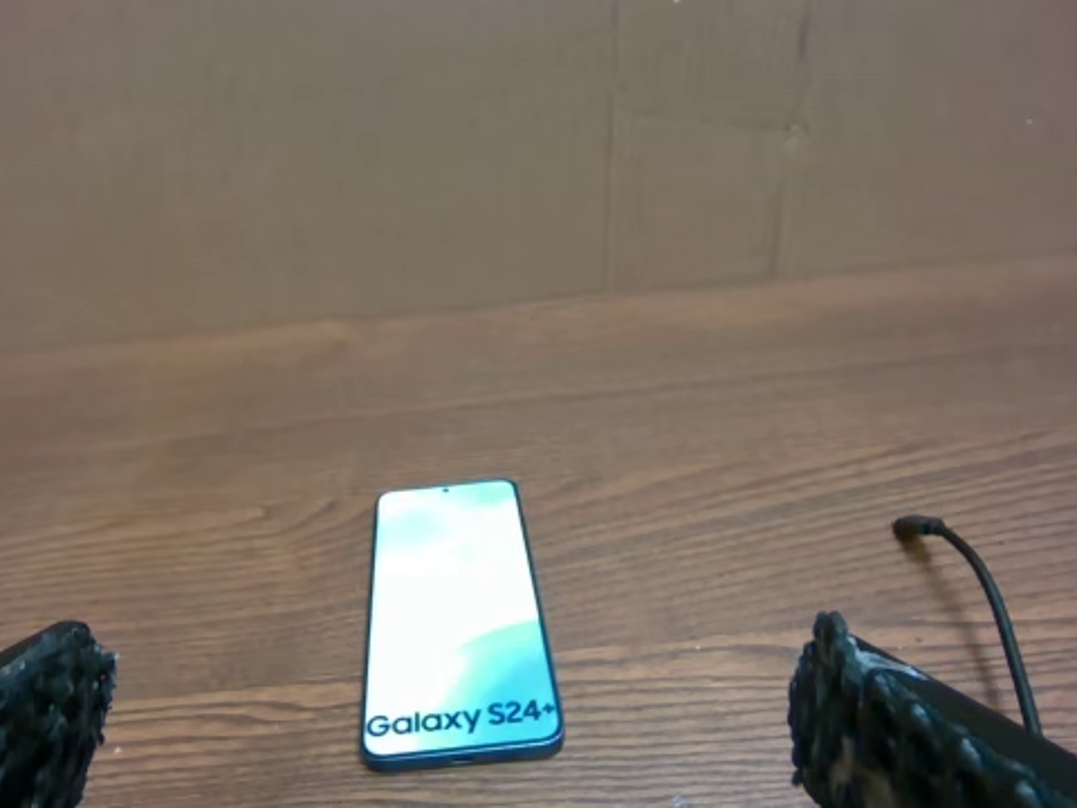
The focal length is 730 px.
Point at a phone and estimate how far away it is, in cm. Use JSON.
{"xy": [461, 683], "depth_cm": 28.1}
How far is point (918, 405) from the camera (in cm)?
43.9
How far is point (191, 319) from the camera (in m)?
0.617
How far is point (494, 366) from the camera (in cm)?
52.3
